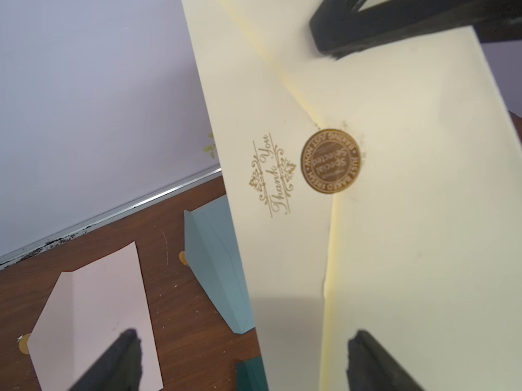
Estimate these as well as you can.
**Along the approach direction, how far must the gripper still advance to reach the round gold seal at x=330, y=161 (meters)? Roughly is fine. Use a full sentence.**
The forward distance from the fingertips along the gripper's pointing direction to the round gold seal at x=330, y=161 is 0.05 meters.

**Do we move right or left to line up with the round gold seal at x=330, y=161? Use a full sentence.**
Aligning the TCP with the round gold seal at x=330, y=161 requires a shift to the right.

